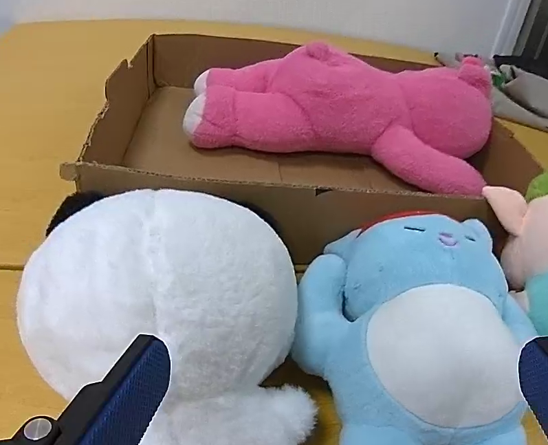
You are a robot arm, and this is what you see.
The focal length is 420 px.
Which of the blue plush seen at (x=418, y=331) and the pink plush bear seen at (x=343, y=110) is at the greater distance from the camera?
the pink plush bear
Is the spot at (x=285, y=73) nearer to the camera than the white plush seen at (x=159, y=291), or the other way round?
the white plush seen at (x=159, y=291)
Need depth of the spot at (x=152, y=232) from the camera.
about 184 millimetres
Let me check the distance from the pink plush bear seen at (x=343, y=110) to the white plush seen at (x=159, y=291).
about 306 millimetres
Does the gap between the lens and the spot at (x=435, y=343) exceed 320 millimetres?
no
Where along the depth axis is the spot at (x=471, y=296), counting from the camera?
about 218 millimetres
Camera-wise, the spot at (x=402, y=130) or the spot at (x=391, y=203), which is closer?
the spot at (x=391, y=203)
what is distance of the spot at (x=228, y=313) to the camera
about 180 millimetres
